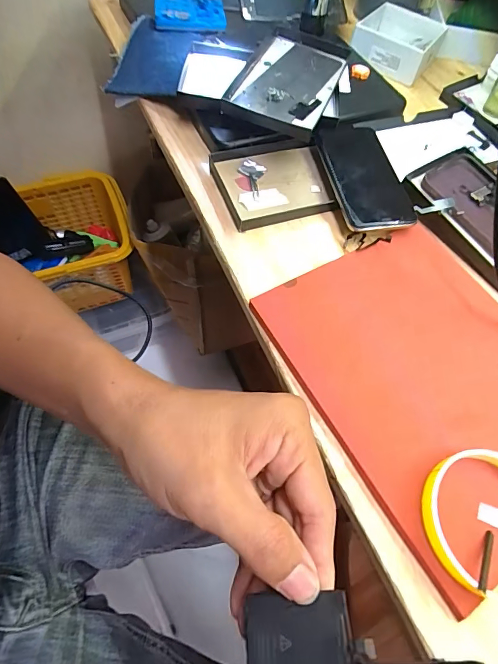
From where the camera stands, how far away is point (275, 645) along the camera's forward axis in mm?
169

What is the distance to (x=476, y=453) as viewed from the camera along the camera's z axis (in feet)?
0.845

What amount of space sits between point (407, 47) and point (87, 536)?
0.649 metres

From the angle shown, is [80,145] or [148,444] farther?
[80,145]

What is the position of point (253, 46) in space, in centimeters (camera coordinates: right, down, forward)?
(0.6, -33.8, 43.2)

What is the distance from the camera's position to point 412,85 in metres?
0.477

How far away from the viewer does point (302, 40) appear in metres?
0.427

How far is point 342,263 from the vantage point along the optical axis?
34.0cm

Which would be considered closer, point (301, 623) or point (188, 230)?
point (301, 623)

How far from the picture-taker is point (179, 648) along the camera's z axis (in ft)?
1.421

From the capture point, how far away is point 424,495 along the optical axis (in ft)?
0.844

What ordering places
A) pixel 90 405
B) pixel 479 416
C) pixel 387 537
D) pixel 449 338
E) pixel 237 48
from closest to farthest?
pixel 90 405, pixel 387 537, pixel 479 416, pixel 449 338, pixel 237 48

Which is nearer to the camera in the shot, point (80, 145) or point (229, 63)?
point (229, 63)

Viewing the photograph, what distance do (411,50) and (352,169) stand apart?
0.762ft

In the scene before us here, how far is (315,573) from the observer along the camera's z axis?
0.171m

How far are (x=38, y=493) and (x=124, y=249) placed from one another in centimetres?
50.8

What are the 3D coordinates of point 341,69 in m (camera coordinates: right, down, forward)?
(0.106, -0.301, 0.413)

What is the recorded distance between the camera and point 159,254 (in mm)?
735

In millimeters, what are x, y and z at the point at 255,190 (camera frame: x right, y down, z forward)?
(8, -145, 381)

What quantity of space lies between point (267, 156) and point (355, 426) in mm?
287

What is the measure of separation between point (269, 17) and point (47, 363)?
53.5 cm

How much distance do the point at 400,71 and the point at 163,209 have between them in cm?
58.1

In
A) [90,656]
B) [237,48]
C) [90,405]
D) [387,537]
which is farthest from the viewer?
[237,48]
